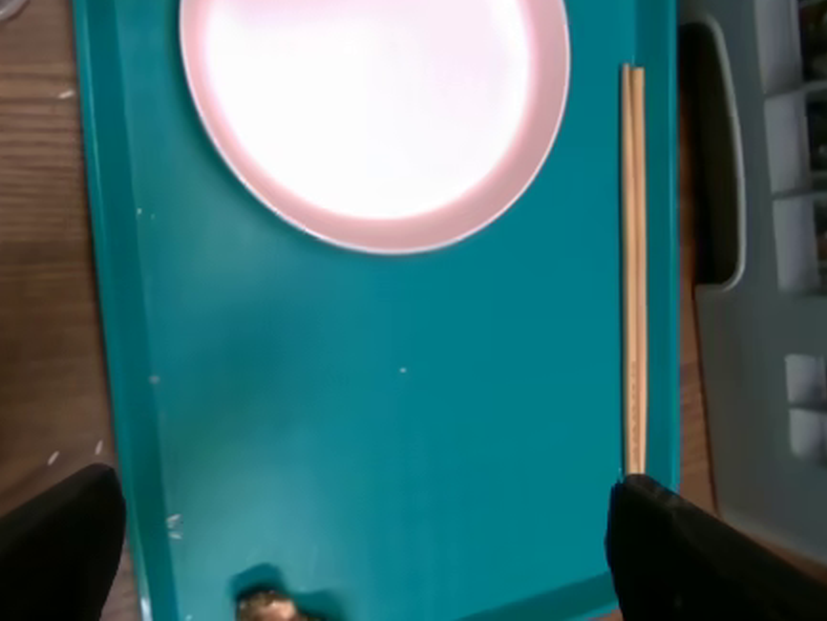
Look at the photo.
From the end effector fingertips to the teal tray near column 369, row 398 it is 21.7 cm.
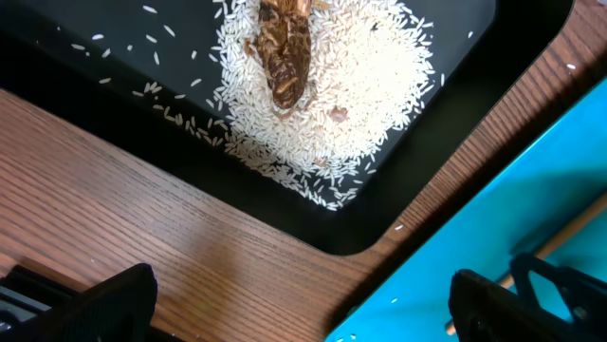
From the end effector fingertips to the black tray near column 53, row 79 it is 17.4 cm.
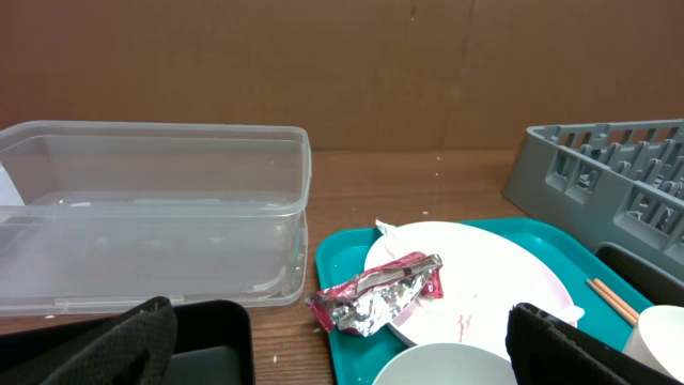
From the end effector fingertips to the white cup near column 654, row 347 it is 20.6 cm.
